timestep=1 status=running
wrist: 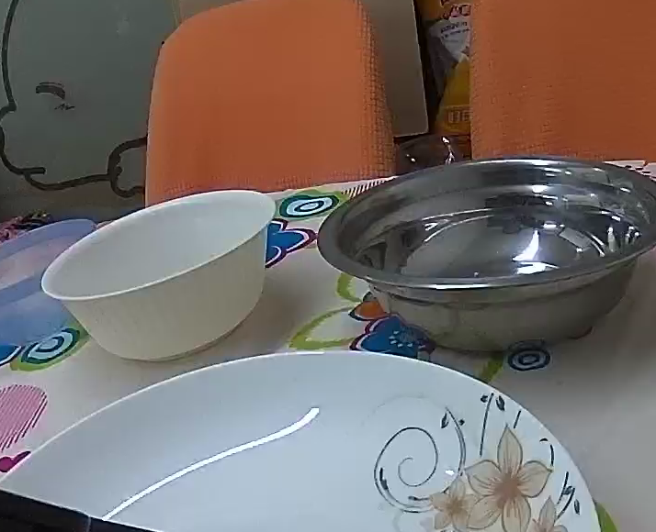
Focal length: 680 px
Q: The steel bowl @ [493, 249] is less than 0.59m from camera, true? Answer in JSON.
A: {"answer": true}
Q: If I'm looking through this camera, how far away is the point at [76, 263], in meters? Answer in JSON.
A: {"answer_m": 0.333}
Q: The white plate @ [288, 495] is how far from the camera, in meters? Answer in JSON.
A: {"answer_m": 0.177}
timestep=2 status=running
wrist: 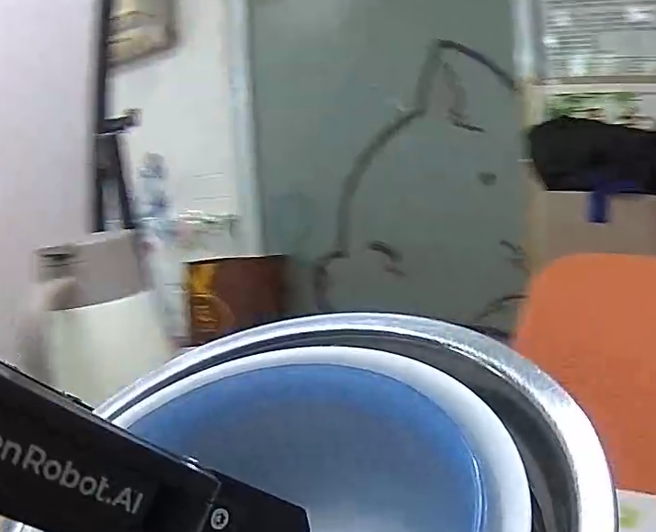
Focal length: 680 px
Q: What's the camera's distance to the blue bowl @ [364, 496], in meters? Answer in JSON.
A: {"answer_m": 0.144}
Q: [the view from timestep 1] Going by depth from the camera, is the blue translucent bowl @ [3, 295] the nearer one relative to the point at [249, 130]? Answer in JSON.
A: {"answer": true}
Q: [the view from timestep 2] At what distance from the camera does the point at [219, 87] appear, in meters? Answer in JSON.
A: {"answer_m": 2.029}
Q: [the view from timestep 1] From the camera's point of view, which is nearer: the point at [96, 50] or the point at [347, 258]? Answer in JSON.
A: {"answer": "point at [347, 258]"}
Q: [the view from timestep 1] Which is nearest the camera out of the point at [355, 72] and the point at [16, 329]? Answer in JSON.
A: {"answer": "point at [16, 329]"}
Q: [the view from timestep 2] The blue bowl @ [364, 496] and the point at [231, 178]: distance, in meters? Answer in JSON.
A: {"answer_m": 1.946}
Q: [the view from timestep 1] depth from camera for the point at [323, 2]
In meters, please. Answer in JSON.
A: {"answer_m": 0.862}
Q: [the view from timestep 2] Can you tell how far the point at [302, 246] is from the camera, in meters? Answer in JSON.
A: {"answer_m": 1.920}
